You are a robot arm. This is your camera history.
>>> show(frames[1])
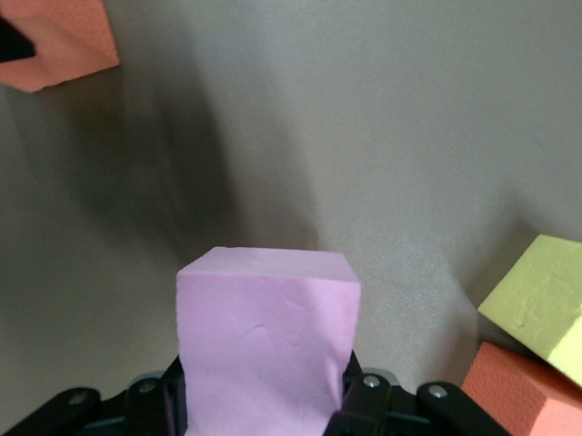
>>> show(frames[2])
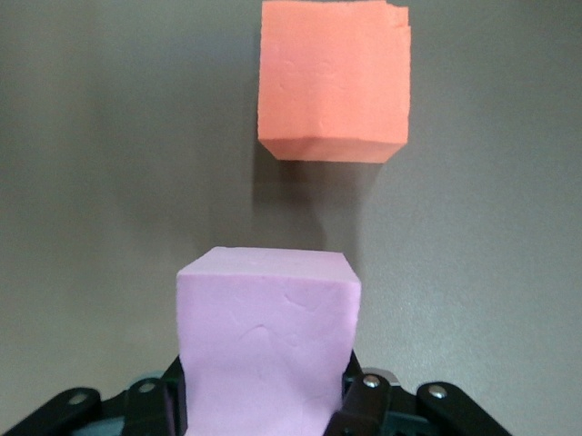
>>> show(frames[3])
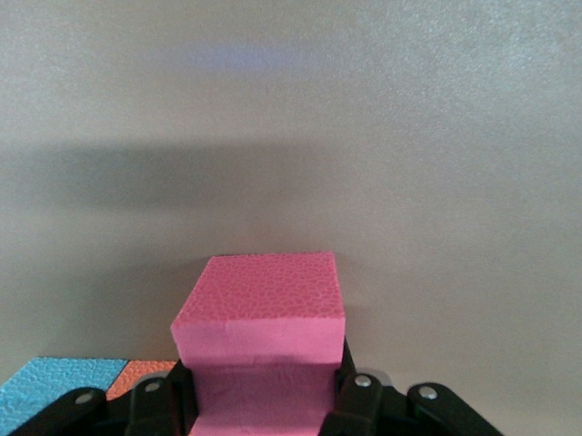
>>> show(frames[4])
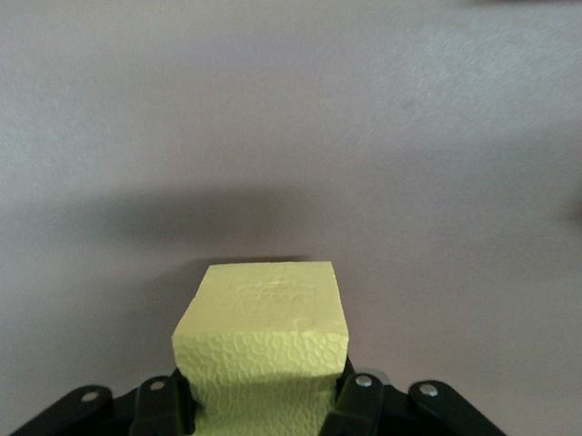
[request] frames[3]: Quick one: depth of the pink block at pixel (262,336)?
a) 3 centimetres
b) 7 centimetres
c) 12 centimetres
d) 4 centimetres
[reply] c)
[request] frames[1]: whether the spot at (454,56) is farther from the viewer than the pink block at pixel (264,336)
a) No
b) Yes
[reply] b)
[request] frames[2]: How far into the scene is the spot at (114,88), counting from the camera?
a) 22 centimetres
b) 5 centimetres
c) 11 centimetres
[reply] a)
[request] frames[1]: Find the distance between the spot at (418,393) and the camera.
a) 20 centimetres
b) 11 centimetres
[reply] b)
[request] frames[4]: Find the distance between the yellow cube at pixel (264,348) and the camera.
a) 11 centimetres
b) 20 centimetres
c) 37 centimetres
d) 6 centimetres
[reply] a)
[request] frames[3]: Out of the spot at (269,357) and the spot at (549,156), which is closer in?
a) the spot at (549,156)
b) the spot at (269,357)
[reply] b)
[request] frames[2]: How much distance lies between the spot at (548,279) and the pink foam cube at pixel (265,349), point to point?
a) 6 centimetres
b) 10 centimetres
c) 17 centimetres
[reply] c)
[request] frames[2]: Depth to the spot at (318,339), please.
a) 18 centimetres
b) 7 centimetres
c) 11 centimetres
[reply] c)
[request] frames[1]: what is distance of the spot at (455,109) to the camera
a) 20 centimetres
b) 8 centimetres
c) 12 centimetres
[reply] a)
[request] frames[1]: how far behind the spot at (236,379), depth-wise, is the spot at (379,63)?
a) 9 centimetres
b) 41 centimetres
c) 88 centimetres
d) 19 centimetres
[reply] a)
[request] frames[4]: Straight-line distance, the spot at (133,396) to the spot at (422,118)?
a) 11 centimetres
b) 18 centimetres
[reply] b)
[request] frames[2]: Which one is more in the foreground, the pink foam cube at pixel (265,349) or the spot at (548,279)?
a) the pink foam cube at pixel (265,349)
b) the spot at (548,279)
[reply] a)
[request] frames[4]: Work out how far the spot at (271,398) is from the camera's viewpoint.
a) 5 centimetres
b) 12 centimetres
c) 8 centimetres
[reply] b)
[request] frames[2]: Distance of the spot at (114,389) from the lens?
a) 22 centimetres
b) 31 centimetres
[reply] a)
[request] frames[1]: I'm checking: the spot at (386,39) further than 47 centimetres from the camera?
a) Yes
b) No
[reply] b)
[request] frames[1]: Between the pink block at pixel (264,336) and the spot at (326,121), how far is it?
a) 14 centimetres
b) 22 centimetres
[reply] a)
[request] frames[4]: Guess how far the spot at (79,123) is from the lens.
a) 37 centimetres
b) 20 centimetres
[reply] b)
